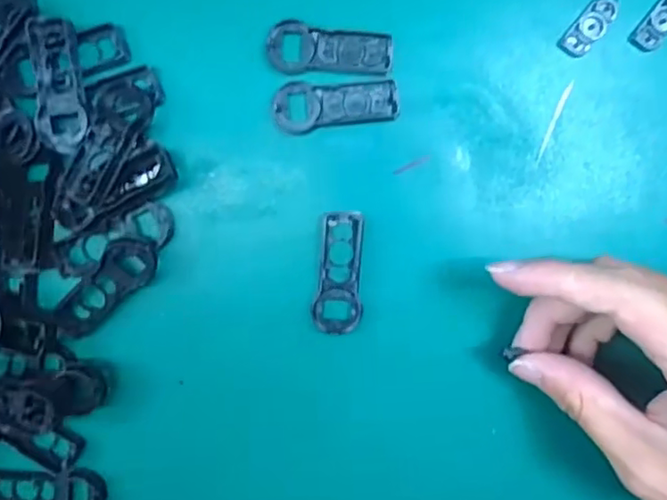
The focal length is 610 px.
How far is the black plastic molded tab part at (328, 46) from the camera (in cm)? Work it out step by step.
Endpoints: (265, 47), (393, 48)
Physical size ≈ 5.6 cm
Size in the image = sqrt((393 - 265)^2 + (48 - 47)^2) = 128 px
Depth = focal length * physical size / size in the image = 610 * 5.6 / 128 = 26.7 cm
